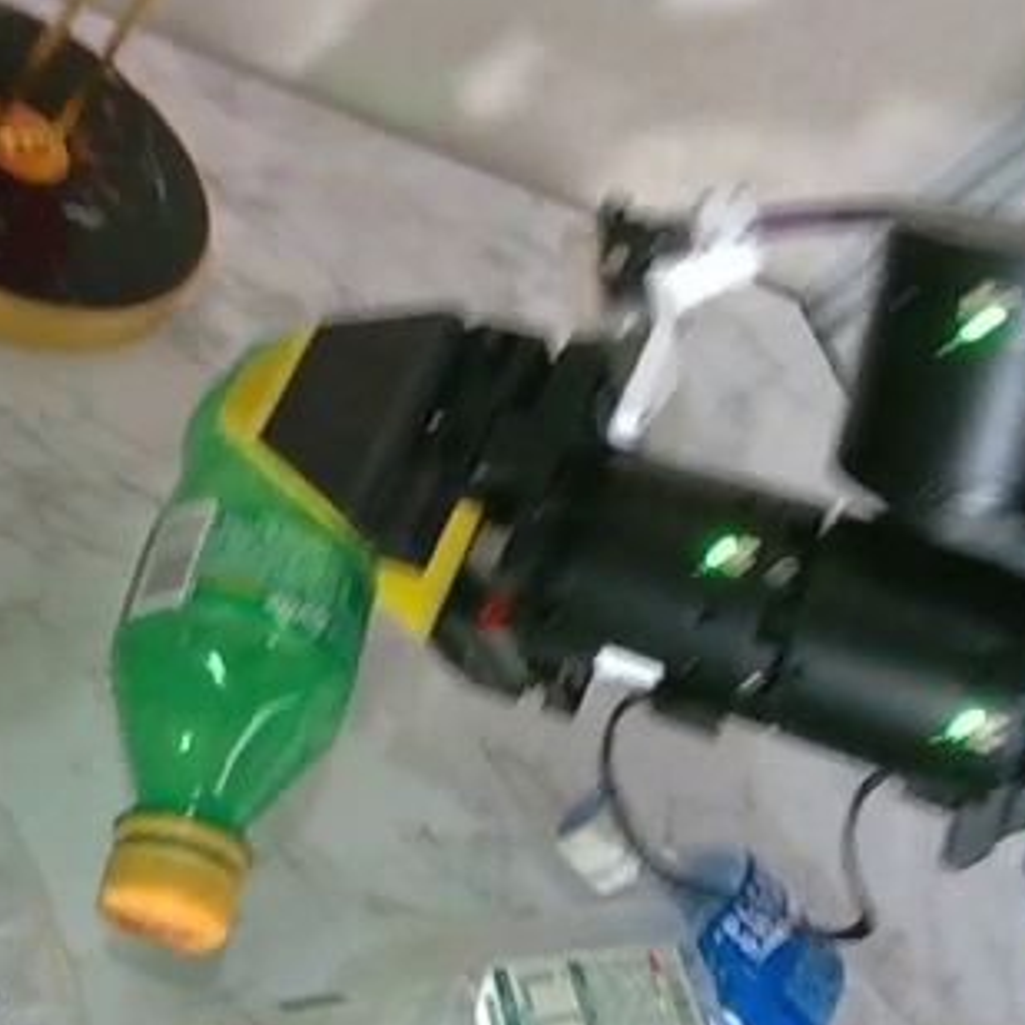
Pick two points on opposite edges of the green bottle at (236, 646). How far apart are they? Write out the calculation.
Actual span ≈ 5.8 cm
Opposite edges: (123, 610), (354, 683)
Apparent span = √((354 − 123)² + (683 − 610)²) = 242 px
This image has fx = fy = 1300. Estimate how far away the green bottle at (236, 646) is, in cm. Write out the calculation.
Depth = focal length × actual span ÷ apparent span = 1300 × 5.8 ÷ 242 = 31.2 cm
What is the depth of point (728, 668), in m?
0.29
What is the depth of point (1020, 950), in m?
0.59
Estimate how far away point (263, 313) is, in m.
0.51
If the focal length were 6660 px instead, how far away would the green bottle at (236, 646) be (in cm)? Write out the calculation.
Depth = focal length × actual span ÷ apparent span = 6660 × 5.8 ÷ 242 = 159.6 cm
